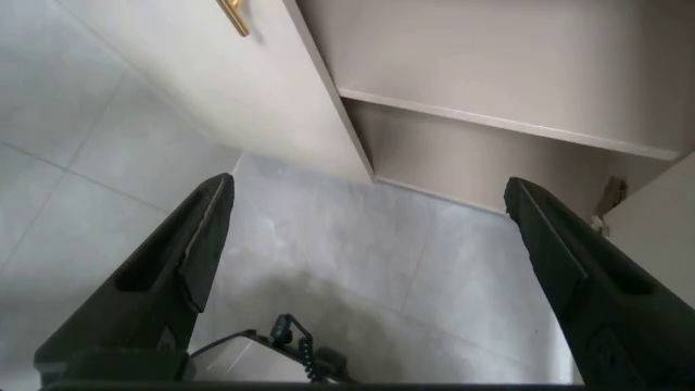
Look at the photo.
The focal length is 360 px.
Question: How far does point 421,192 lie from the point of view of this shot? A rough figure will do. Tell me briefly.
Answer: The camera is 824 millimeters from point 421,192.

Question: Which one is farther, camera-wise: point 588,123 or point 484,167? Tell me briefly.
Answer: That would be point 484,167.

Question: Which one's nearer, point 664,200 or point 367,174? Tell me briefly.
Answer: Looks like point 664,200.

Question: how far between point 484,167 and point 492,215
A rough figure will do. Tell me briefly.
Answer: They're about 120 millimeters apart.

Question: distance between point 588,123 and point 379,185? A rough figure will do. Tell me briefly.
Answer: Looks like 503 millimeters.

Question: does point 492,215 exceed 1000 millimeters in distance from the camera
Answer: No.

